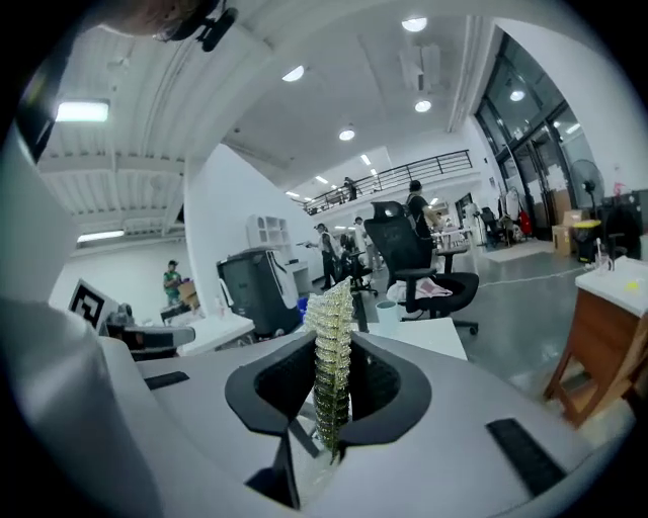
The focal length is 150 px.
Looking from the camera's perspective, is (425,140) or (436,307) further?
(425,140)

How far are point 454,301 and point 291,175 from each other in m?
6.82

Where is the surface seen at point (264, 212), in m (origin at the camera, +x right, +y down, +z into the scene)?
(-1.488, -0.988, 3.127)

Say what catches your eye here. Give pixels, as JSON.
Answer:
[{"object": "scrubber", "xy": [329, 298]}]

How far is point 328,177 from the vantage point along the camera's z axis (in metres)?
6.11

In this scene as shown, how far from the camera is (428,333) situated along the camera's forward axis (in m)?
0.46

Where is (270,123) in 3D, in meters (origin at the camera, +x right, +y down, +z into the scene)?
(-1.756, -3.817, 3.349)

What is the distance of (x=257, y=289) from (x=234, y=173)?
2628mm

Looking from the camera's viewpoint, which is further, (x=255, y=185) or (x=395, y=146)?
(x=395, y=146)

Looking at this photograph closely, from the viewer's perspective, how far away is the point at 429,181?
14.271ft

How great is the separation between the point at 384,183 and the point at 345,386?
6.15 metres

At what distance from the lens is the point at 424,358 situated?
0.06 meters

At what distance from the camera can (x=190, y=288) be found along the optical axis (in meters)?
1.84

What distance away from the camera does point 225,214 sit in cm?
228.8

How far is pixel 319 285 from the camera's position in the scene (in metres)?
3.63

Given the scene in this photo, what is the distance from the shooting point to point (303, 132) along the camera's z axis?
12.876 ft

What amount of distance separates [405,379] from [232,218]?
3.10 m

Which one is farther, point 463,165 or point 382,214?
point 463,165
